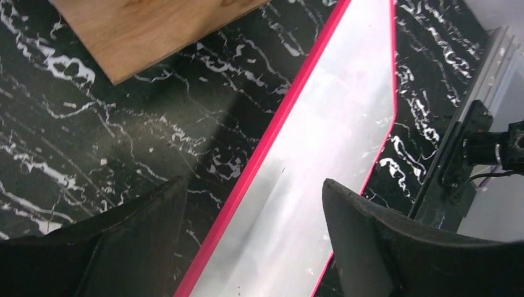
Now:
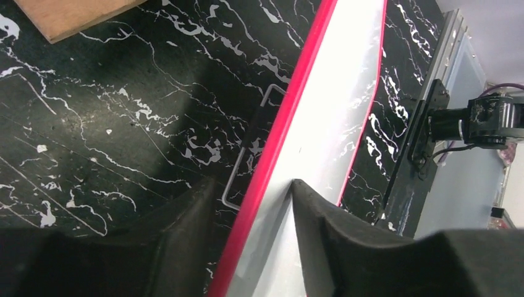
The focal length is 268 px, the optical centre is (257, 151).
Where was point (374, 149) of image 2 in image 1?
[397, 171]
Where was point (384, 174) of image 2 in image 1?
[408, 196]
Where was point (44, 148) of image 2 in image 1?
[105, 162]
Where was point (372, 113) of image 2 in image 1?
[395, 135]
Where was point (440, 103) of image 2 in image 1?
[480, 124]
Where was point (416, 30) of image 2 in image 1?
[451, 51]
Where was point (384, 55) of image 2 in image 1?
[411, 79]
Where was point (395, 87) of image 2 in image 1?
[423, 109]
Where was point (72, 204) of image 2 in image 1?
[122, 204]
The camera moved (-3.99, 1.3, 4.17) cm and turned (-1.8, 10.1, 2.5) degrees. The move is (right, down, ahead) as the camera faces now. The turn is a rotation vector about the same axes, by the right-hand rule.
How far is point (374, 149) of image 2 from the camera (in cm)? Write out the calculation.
Match in image 1: (397, 171)
Lens distortion: small
Corrected for the turn = (397, 171) rotated by (1.8, -10.1, -2.5) degrees = (342, 157)
Parallax in x = 342 - 374 = -32 px
Pixels from centre = 342 - 257 = 85 px
Depth = (focal length * move right - pixels from centre * move ahead) / parallax = (268 * (-3.99) - 85 * 4.17) / (-32) = (-1069.32 - 354.45) / (-32) = -1423.77 / (-32) = 44.5 cm
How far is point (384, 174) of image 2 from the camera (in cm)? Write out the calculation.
Match in image 1: (408, 196)
Lens distortion: small
Corrected for the turn = (408, 196) rotated by (1.8, -10.1, -2.5) degrees = (352, 179)
Parallax in x = 352 - 384 = -32 px
Pixels from centre = 352 - 257 = 95 px
Depth = (focal length * move right - pixels from centre * move ahead) / parallax = (268 * (-3.99) - 95 * 4.17) / (-32) = (-1069.32 - 396.15) / (-32) = -1465.47 / (-32) = 45.8 cm
